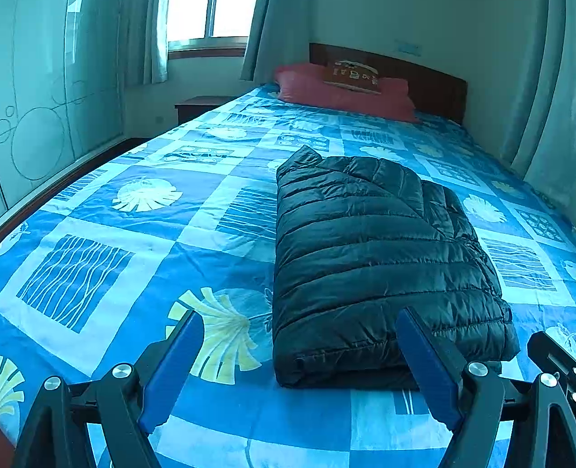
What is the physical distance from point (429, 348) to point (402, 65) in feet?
6.40

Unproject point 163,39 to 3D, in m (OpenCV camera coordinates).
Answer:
(-0.953, -1.472, 1.558)

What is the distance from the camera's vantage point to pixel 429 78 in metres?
1.47

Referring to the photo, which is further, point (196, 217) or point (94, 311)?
point (196, 217)

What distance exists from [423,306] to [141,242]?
35.8 cm

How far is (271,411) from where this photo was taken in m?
0.19

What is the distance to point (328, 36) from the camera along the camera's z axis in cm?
149.9

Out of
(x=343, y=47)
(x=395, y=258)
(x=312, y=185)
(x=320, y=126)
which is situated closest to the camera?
(x=395, y=258)

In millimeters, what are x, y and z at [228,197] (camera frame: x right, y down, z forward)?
(-105, -64, 476)

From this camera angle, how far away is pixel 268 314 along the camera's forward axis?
0.28m

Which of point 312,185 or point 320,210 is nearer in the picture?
point 320,210

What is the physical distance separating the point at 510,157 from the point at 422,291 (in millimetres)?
1125

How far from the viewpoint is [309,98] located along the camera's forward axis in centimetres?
134.7

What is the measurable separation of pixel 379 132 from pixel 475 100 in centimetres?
100.6

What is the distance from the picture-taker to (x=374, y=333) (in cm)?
18.6

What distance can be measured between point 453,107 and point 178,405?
6.813 feet

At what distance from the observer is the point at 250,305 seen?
0.29 m

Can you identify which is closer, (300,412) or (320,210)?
(300,412)

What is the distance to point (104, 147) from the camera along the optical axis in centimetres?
186.9

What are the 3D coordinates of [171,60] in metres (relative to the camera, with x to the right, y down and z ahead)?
(-0.924, -1.362, 1.722)

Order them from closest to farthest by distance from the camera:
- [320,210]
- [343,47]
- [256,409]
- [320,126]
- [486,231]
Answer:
[256,409], [320,210], [486,231], [320,126], [343,47]

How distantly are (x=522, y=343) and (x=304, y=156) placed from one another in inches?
17.85

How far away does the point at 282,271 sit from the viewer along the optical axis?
26.8cm
